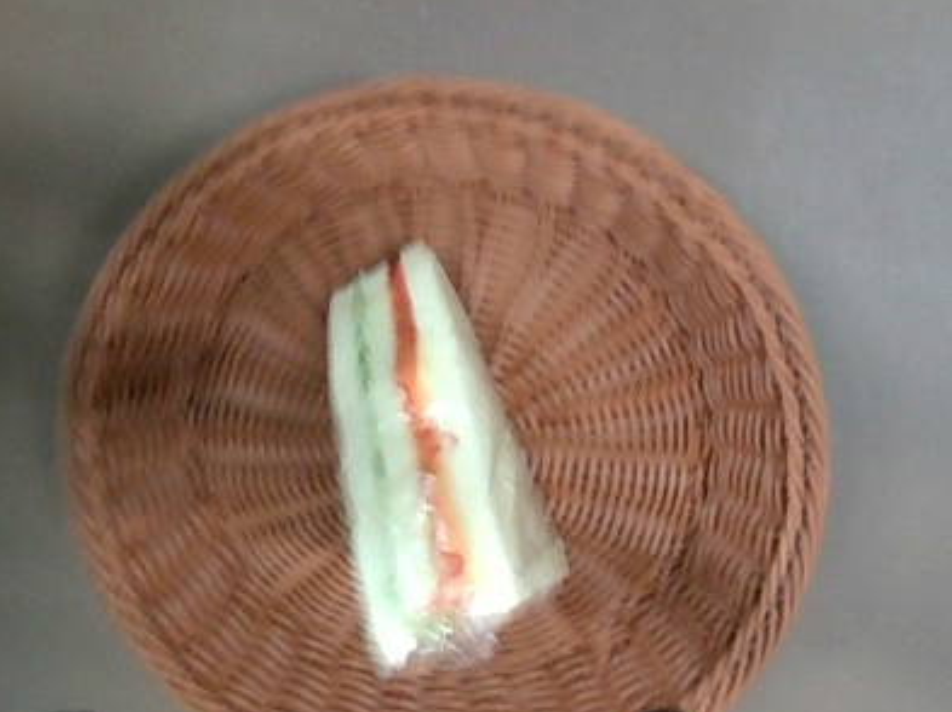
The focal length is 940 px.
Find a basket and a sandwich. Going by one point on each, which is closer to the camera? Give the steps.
Basket: pixel (182, 369), depth ≈ 38.9 cm
Sandwich: pixel (427, 463), depth ≈ 30.9 cm
Comparison: 30.9 < 38.9
Answer: sandwich
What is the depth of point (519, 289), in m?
0.378
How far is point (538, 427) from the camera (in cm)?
38.8
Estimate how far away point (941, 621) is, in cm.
41.6
